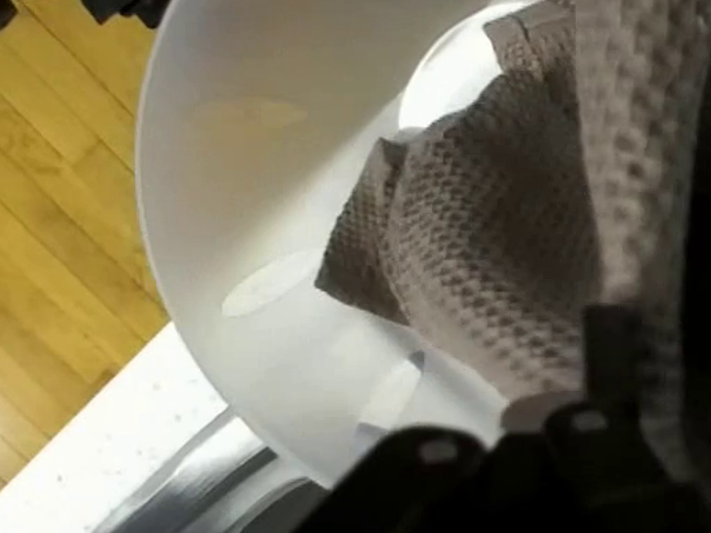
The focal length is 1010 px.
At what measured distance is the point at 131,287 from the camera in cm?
150.1

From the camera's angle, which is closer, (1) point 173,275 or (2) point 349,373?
(1) point 173,275

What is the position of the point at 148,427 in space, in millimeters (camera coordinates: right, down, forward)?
(-81, 65, 436)

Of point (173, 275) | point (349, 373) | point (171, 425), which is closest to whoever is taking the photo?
point (173, 275)

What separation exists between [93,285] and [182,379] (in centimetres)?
113.6

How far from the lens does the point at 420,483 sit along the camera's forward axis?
112mm

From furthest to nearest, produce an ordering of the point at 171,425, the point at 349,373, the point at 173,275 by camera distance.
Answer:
the point at 171,425 → the point at 349,373 → the point at 173,275

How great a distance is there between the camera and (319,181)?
35.1cm

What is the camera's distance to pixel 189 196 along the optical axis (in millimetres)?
307

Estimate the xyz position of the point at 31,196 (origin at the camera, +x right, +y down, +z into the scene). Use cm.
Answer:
(-43.4, -9.7, 150.7)

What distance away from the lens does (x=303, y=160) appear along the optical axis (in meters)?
0.34

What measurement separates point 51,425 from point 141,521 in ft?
4.04

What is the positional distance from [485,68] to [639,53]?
7.97 inches

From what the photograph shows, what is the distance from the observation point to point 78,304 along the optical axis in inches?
60.59

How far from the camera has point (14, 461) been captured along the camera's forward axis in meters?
1.67

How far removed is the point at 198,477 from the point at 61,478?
65 millimetres

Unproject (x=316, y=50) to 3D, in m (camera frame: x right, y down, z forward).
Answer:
(-0.011, -0.067, 0.319)

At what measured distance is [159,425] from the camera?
0.43 m

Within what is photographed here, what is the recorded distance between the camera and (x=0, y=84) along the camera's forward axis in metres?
1.47

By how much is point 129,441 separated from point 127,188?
1047 mm

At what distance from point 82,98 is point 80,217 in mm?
166

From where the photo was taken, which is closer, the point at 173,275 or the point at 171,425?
the point at 173,275
